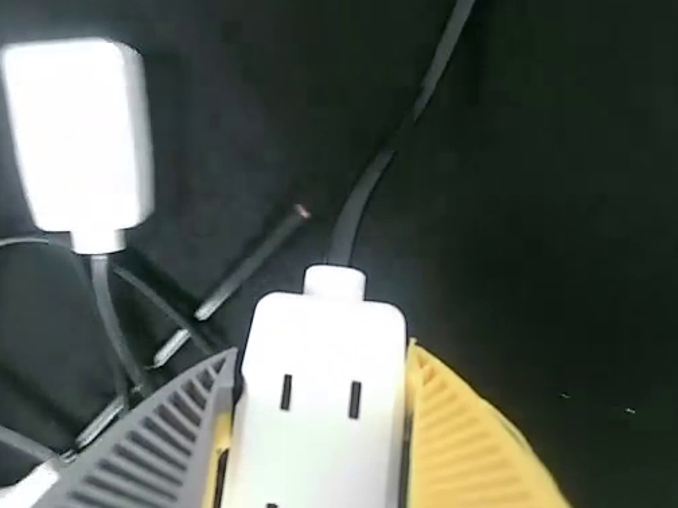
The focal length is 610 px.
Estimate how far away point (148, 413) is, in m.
0.106
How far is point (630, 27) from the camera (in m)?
0.159
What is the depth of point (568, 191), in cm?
17.1
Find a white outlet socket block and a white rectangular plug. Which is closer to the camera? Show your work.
White outlet socket block: pixel (310, 468), depth ≈ 11.4 cm
White rectangular plug: pixel (80, 133), depth ≈ 15.2 cm
Compare the depths: 11.4 < 15.2
Answer: white outlet socket block
